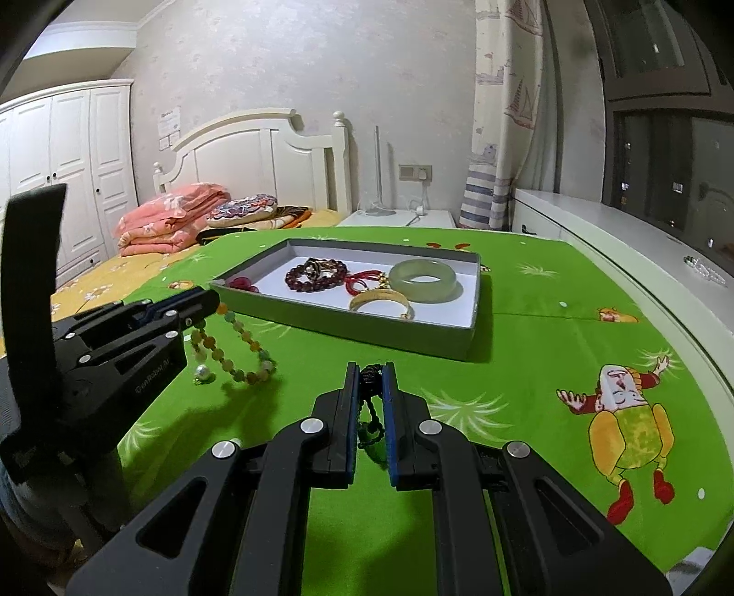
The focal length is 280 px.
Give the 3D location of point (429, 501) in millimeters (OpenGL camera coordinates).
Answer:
(32, -107, -123)

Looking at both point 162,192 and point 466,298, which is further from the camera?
point 162,192

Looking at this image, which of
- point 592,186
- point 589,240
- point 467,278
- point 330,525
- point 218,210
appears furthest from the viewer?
point 218,210

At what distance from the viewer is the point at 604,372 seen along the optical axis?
0.18 meters

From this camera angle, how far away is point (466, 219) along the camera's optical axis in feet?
3.72

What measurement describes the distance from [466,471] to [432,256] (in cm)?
32.8

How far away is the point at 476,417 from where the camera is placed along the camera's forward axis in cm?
16.9

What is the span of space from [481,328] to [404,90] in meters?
1.42

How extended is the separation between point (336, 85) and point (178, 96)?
1264 mm

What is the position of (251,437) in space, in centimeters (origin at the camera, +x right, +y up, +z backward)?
(-7.9, -9.0, -16.3)

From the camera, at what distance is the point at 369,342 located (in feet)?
0.80

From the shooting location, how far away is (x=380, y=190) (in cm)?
143.8

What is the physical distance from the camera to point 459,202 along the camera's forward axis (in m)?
1.39

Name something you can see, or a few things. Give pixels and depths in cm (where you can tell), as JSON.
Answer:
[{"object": "black cord necklace", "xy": [371, 378]}, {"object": "green cartoon tablecloth", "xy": [551, 348], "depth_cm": 21.8}, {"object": "pink quilt", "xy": [169, 215], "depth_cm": 116.7}, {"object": "white counter", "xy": [620, 229]}]

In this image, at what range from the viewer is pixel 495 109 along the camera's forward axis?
0.87m

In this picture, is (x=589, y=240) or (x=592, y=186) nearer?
(x=589, y=240)

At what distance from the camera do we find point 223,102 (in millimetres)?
1292

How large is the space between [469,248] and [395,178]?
44.13 inches
